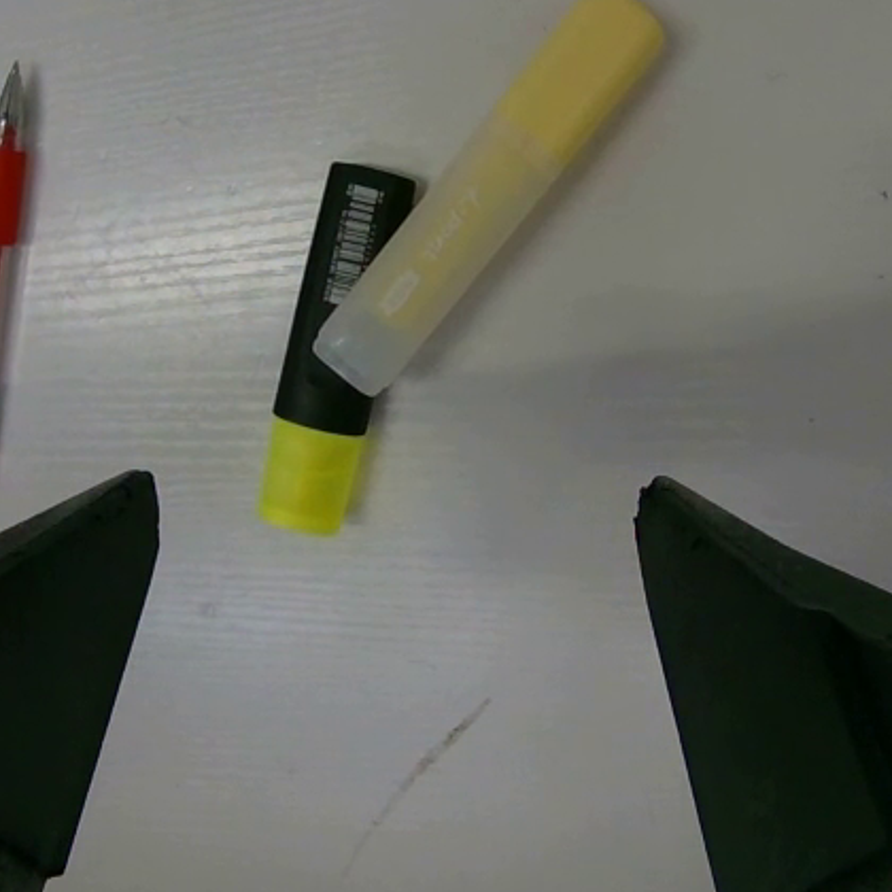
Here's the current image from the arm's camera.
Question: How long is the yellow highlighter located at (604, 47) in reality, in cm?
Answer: About 11.6 cm.

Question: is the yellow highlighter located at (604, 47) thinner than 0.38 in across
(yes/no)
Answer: No

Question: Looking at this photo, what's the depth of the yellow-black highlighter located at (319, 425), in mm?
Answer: 234 mm, roughly.

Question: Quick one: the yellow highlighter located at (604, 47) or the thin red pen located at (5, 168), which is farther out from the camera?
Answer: Probably the thin red pen.

